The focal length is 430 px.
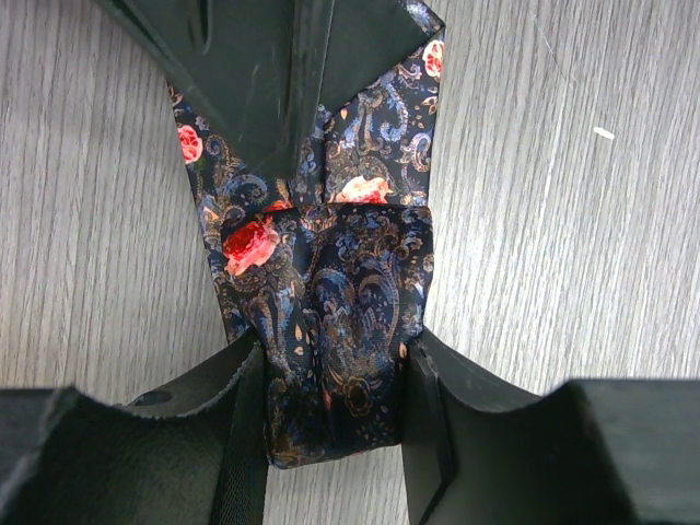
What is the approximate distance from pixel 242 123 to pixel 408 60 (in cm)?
7.2

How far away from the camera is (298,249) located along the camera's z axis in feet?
0.405

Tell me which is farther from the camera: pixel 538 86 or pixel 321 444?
pixel 538 86

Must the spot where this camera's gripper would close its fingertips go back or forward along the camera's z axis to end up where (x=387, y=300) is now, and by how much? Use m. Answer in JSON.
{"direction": "back", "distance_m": 0.035}

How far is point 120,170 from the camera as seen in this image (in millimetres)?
150

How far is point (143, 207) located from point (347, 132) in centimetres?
7.7

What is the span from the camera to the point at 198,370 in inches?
3.58

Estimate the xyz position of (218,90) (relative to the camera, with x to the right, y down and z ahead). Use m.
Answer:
(-0.031, -0.041, 0.100)

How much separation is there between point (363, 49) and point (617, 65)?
0.324ft

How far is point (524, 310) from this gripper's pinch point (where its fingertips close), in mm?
72

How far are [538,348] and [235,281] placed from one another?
0.388 ft

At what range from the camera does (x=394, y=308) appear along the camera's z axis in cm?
11.3

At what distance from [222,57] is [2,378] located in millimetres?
141

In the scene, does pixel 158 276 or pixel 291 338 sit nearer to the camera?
pixel 291 338

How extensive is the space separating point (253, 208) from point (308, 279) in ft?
0.136

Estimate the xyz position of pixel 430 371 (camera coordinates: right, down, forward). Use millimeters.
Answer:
(16, 22, 88)

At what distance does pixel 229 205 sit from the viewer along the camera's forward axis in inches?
5.81

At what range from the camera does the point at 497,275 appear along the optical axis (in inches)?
6.44

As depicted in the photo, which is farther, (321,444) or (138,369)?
(138,369)

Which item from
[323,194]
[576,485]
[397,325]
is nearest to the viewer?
[576,485]

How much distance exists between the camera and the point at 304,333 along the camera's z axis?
11.7 centimetres

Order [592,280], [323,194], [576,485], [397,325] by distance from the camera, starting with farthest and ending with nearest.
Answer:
[592,280], [323,194], [397,325], [576,485]

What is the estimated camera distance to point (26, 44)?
0.146m

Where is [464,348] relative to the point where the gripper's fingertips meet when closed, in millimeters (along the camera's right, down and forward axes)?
(47, 14, 15)

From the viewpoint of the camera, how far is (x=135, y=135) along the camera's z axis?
0.492 feet

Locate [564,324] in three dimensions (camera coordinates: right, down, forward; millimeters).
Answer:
(84, 23, 167)

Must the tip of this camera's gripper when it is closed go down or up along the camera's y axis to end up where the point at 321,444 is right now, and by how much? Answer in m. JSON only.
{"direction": "down", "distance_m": 0.031}
